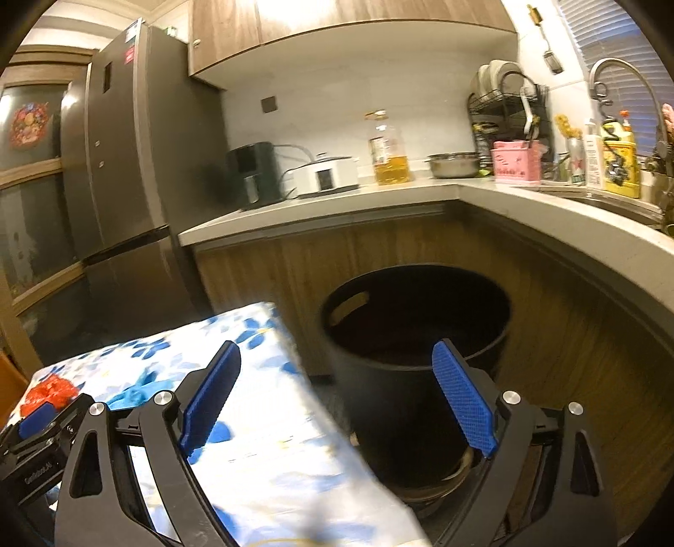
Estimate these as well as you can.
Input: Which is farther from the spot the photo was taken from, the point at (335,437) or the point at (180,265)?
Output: The point at (180,265)
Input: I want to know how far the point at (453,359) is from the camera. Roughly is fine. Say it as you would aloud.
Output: Ninety-three millimetres
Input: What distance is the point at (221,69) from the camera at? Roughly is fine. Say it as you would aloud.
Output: Eight hundred thirty-five millimetres
